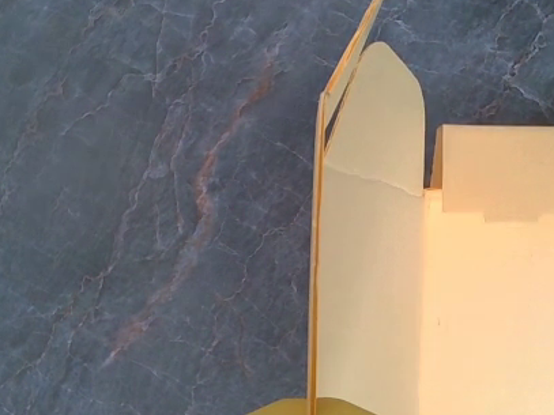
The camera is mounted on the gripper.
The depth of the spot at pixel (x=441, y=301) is 234 mm.
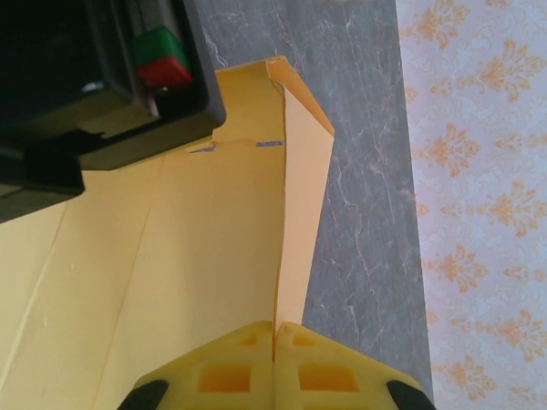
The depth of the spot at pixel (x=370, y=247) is 350 mm.
